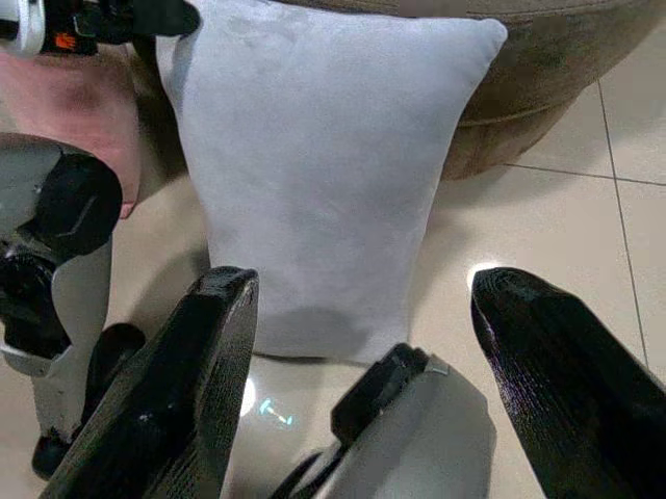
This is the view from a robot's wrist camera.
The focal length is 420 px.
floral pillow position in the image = Not in frame.
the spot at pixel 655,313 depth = 61.4 cm.
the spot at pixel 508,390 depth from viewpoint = 8.8 cm.
